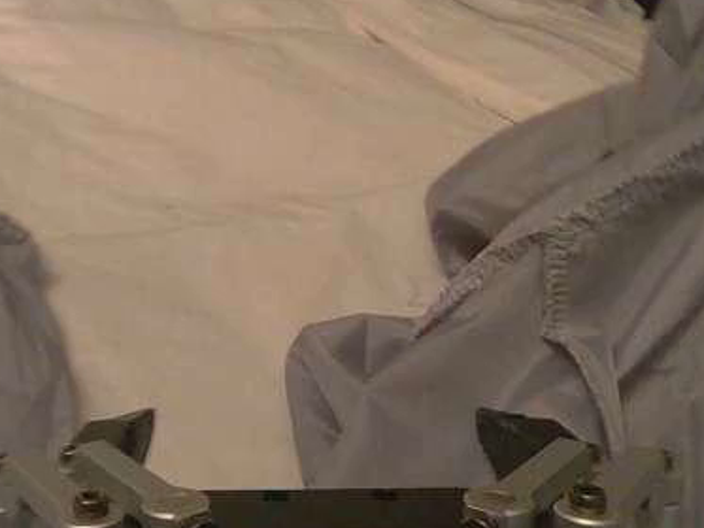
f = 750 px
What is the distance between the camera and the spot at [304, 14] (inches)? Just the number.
35.7
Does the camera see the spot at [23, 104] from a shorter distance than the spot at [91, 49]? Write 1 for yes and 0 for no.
1
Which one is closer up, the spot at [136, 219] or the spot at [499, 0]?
spot at [136, 219]
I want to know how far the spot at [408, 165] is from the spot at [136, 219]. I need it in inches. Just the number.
10.8
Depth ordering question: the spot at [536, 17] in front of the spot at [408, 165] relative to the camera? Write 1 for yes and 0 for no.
0
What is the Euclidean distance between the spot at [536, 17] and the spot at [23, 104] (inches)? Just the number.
31.7
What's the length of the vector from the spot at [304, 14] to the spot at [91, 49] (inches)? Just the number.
14.6
